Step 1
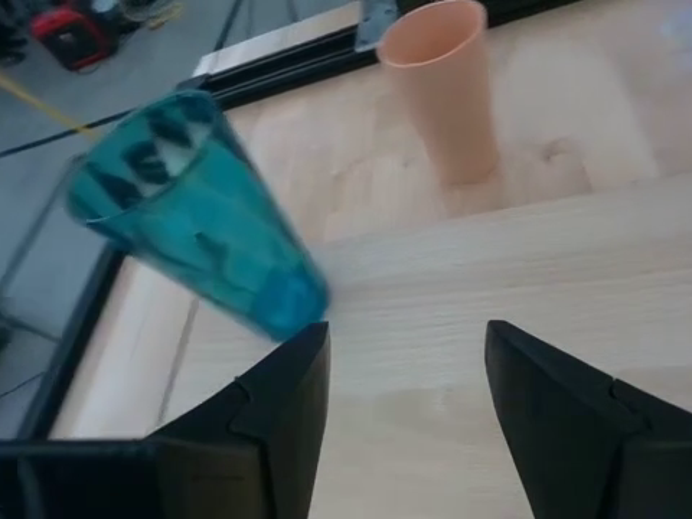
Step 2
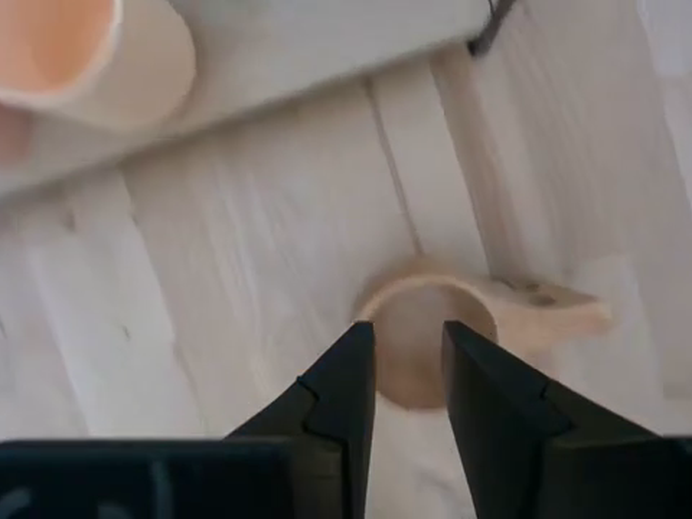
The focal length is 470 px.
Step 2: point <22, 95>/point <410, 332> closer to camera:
Point <22, 95>
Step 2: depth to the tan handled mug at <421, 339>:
323 millimetres
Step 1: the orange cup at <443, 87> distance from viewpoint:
325 millimetres
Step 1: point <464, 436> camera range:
246 millimetres
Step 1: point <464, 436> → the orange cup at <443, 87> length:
230 millimetres
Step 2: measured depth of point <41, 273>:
358 millimetres
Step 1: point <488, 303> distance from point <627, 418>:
231 millimetres
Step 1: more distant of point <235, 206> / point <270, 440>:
Point <235, 206>
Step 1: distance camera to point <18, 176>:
3014 millimetres
